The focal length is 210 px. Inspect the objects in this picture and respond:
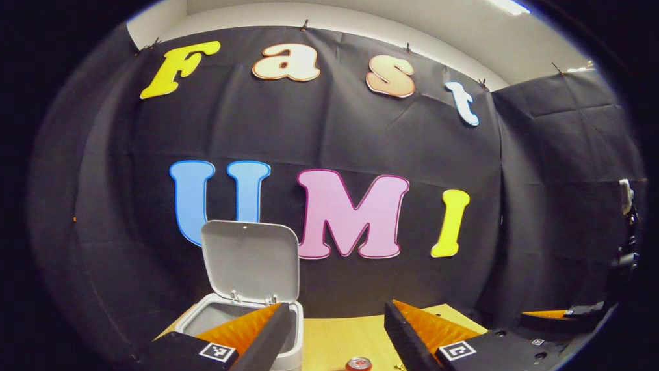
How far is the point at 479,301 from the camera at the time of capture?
0.725 metres

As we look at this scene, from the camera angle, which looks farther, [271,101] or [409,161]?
[409,161]

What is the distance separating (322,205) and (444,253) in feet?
1.768

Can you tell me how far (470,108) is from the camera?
2.279 feet

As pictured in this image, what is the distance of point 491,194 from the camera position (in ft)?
2.362

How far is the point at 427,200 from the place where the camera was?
670 millimetres

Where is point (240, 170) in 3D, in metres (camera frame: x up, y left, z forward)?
(0.054, 0.261, 0.574)

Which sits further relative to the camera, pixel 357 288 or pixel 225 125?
pixel 357 288

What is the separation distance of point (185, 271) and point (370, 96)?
3.084 feet

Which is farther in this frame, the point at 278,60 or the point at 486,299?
the point at 486,299

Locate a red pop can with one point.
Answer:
(358, 370)

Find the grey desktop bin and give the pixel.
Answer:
(284, 365)

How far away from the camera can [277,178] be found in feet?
1.963

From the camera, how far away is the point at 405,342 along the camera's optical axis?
0.075 meters

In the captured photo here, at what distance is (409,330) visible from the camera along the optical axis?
8.0 cm

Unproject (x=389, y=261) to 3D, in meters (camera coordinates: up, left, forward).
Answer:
(-0.302, -0.213, 0.663)

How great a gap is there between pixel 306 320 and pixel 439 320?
748 mm

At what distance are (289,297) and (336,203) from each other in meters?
0.342

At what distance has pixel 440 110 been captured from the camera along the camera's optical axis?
668mm
